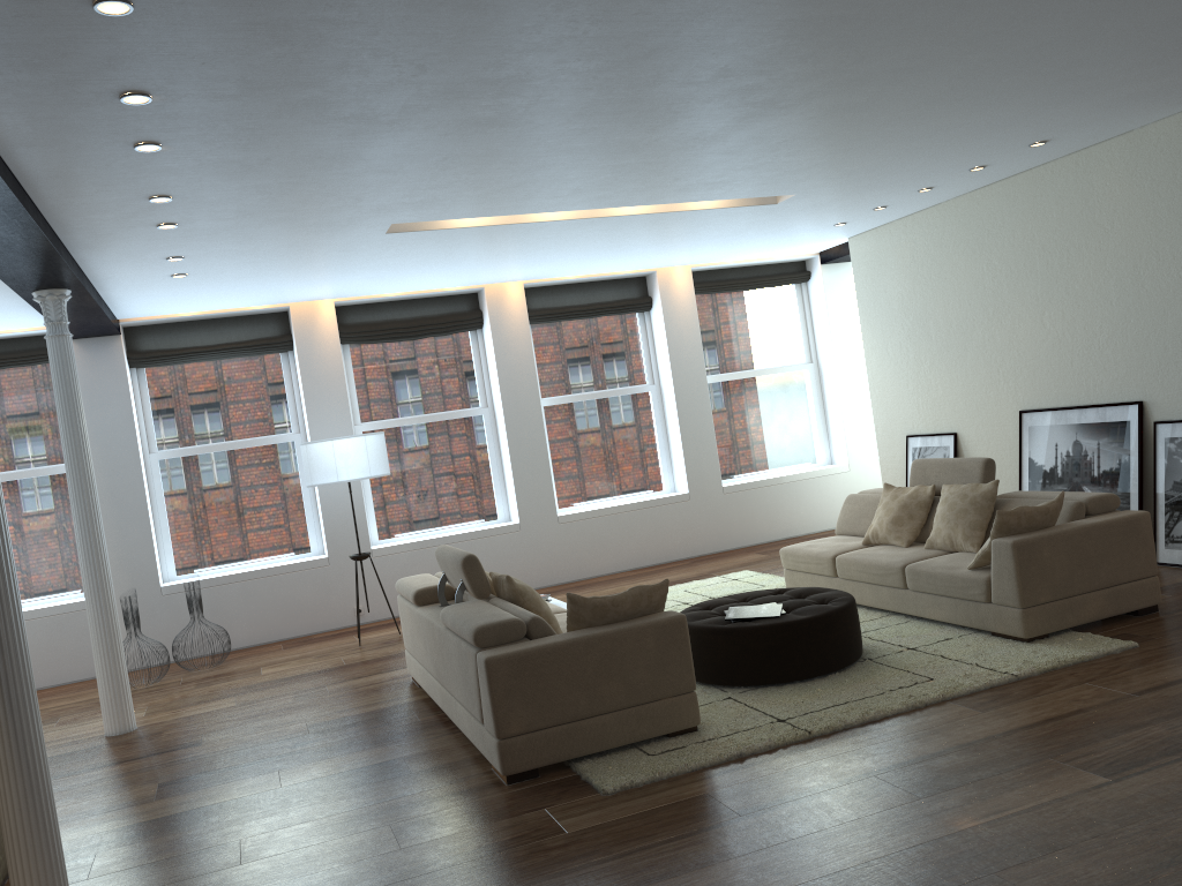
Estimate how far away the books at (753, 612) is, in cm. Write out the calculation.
Edge pixels: (724, 613), (782, 609)
Physical size ≈ 32.4 cm
Size in the image = √((782 − 724)² + (613 − 609)²) = 58 px
Focal length ≈ 1020 px
Depth = focal length × physical size ÷ size in the image = 1020 × 32.4 ÷ 58 = 569.8 cm
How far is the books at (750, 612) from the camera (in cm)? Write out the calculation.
Edge pixels: (724, 613), (782, 609)
Physical size ≈ 32.5 cm
Size in the image = √((782 − 724)² + (613 − 609)²) = 58 px
Depth = focal length × physical size ÷ size in the image = 1020 × 32.5 ÷ 58 = 571.6 cm
